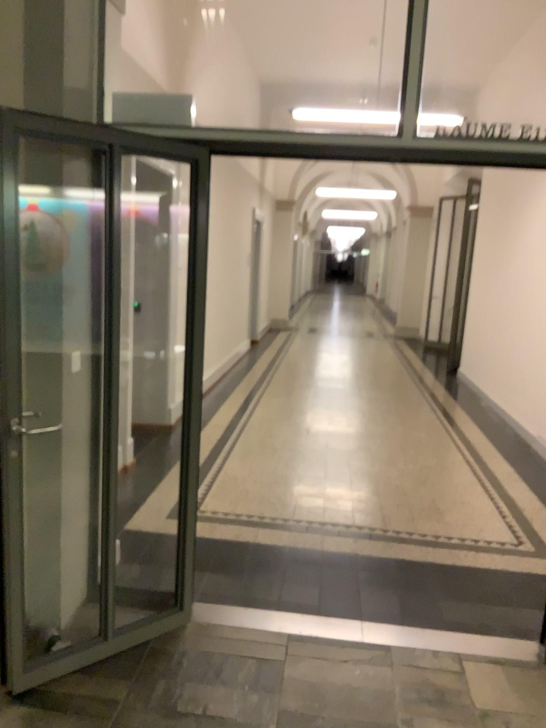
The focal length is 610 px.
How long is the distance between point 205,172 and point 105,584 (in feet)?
5.66

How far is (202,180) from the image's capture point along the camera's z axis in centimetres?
247

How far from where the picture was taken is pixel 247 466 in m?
4.81

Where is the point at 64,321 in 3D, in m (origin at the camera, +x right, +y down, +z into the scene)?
(-0.85, -0.18, 2.50)

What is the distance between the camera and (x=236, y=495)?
4.30 m

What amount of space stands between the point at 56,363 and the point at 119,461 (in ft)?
1.55

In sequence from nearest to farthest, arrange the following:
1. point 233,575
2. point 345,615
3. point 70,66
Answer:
1. point 70,66
2. point 345,615
3. point 233,575

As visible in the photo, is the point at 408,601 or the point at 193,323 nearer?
the point at 193,323

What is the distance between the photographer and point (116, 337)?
2.34m

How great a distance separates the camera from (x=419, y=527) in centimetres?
397

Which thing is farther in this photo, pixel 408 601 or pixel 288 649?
pixel 408 601

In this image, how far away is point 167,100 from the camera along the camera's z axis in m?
2.78

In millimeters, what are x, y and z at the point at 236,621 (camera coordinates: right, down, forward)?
(-167, 1182, 2842)

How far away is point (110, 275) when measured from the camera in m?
2.31

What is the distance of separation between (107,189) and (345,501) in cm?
283

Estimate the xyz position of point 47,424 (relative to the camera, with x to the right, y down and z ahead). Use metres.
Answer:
(-0.91, 0.24, 2.49)

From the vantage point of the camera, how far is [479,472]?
491 centimetres

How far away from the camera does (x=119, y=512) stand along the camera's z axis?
10.9 feet

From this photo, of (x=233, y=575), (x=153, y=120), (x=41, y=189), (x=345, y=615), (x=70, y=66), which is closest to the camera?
(x=41, y=189)

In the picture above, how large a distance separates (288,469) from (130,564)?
1.81 m

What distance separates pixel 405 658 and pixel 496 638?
0.48 m

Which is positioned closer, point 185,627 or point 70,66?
point 70,66

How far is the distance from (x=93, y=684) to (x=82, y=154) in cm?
207
